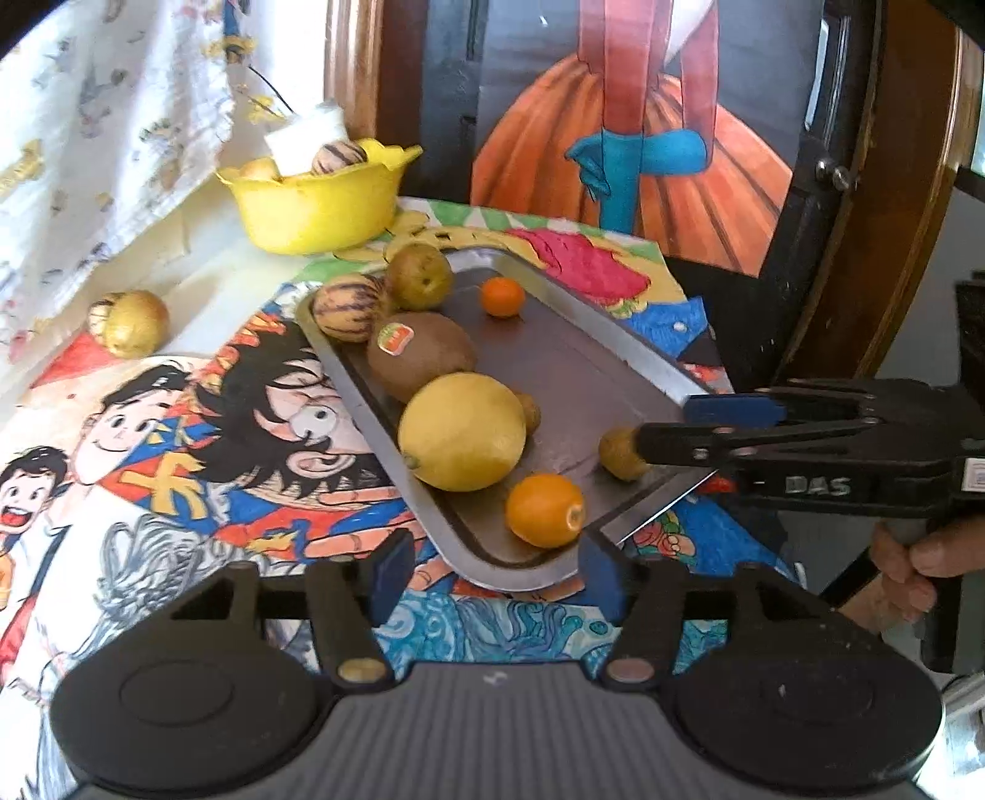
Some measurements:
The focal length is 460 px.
Estimate the big yellow fruit near <463, 429>'s real width, not how big it looks in the image. Answer in millimetres. Answer in JSON.
Answer:
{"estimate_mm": 57}
Tell me the distance between the camera and the white jar. Answer in millimetres. Answer in JSON.
Answer:
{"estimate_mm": 337}
